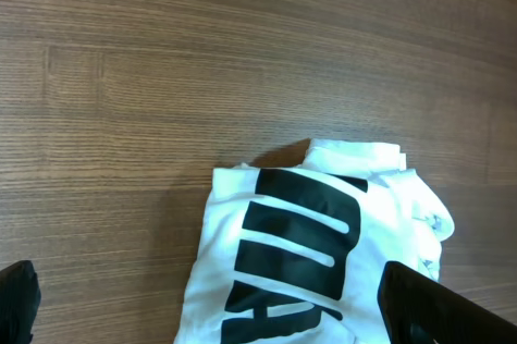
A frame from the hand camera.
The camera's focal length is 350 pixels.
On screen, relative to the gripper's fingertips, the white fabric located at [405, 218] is higher.
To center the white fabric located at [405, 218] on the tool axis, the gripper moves 15 cm to the right and 9 cm down.
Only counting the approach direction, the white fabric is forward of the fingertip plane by 16 cm.
